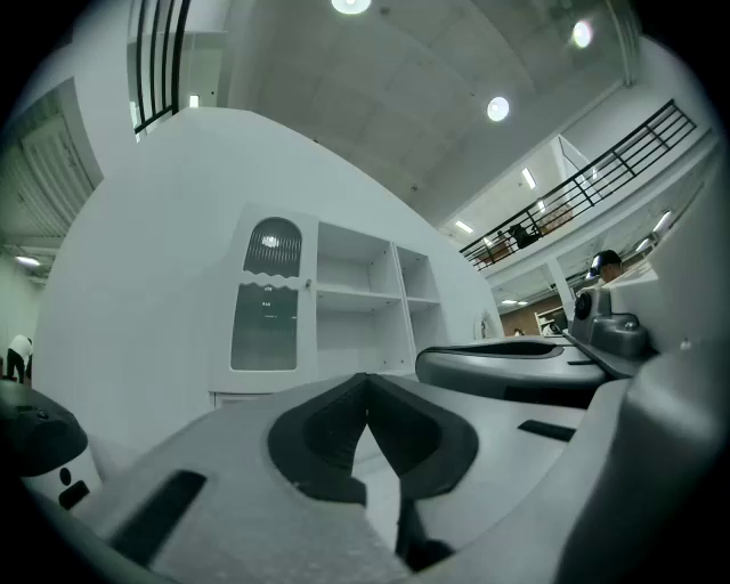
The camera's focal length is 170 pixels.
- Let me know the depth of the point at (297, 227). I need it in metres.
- 0.62 metres
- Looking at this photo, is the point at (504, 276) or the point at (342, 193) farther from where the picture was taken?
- the point at (504, 276)
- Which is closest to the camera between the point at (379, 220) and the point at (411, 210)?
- the point at (379, 220)
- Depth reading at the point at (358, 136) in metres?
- 3.25 metres
